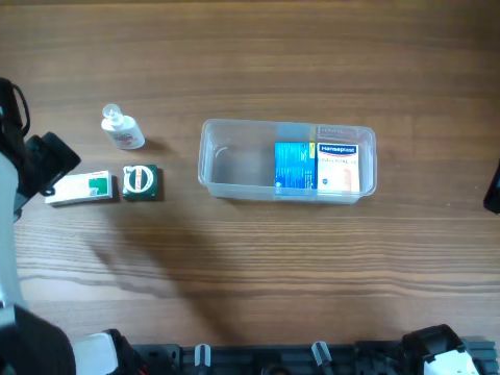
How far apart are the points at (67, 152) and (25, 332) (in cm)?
37.1
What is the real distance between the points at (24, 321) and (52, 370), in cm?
5.8
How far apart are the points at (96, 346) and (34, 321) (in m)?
0.23
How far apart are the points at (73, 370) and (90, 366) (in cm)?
12.7
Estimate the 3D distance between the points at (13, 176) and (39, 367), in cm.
20.6
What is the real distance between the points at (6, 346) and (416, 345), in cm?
54.3
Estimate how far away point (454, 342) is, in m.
0.68
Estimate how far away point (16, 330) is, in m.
0.39
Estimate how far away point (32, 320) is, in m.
0.42
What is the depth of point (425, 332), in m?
0.71
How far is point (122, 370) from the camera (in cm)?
68.3
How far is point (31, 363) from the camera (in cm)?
41.2
